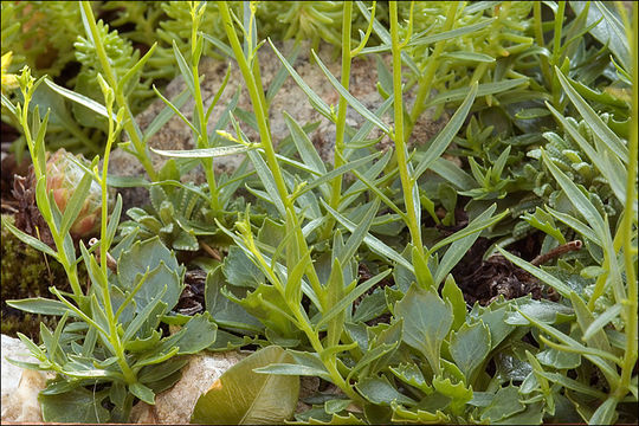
the serrated leaf at pixel (425, 322) vs the green leaf at pixel (479, 91), which is further away
Answer in JSON. -> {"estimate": "green leaf"}
Need to know if the plant stem at pixel (202, 116) is further from the camera than the rock at pixel (277, 109). Answer in JSON. -> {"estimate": false}
distance camera the brown twig at pixel (557, 252)
Answer in mm. Answer in JSON. -> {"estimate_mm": 523}
I'd like to know the distance between the rock at pixel (277, 109) and the plant stem at pixel (202, 116). Answer in mm. Answer in JSON. -> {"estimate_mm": 113}
Is the surface at (205, 212) more in the foreground than the surface at (180, 352)? Answer in JSON. -> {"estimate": false}
camera to the surface at (415, 335) distance pls
Answer in mm. Answer in JSON. -> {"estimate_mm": 477}
